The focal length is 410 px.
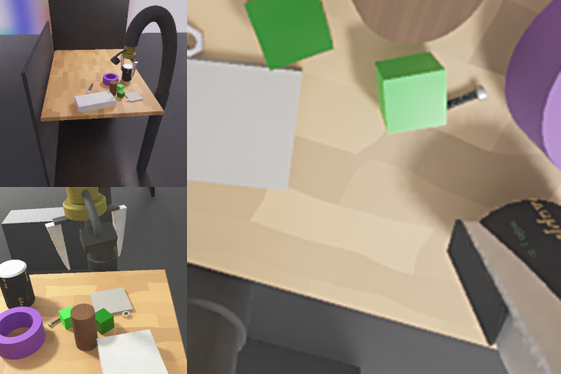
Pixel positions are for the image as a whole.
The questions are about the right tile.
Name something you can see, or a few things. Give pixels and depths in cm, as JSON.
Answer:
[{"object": "cube", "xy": [290, 20], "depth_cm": 19.3}, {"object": "bolt", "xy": [468, 98], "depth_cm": 26.5}, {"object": "tile", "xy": [228, 120], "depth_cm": 24.7}]

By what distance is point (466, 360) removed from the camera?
1976 mm

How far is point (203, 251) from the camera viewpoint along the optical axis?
0.32 meters

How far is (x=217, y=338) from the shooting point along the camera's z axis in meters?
0.32

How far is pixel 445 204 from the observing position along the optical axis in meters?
0.32
